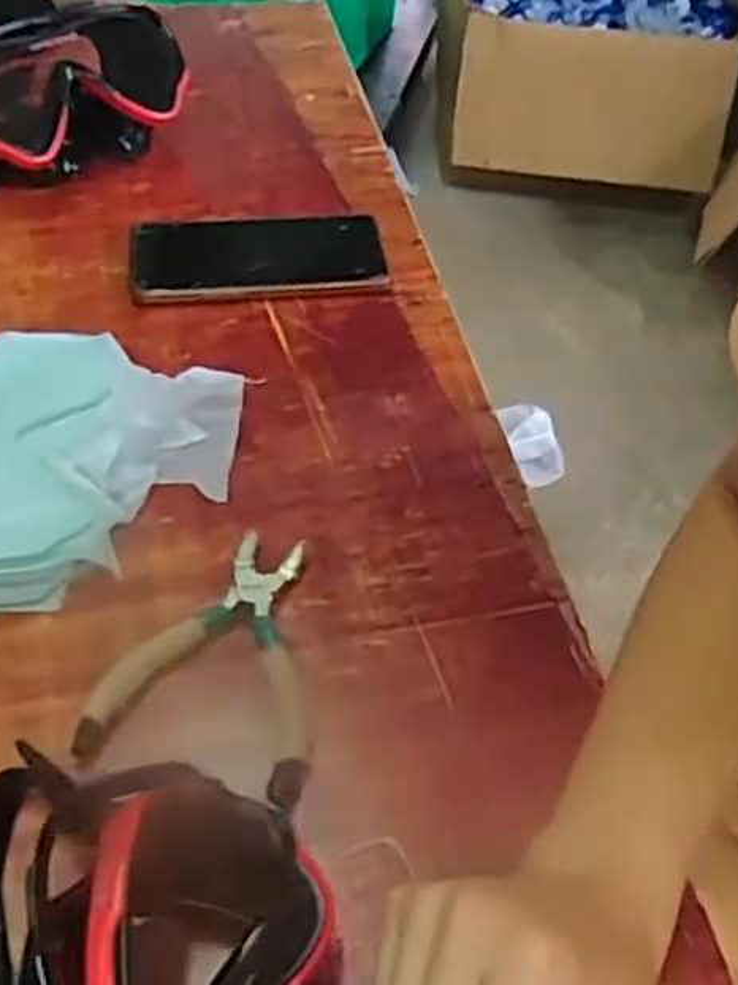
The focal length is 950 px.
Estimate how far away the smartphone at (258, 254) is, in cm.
59.7
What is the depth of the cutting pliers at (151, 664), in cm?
41.2
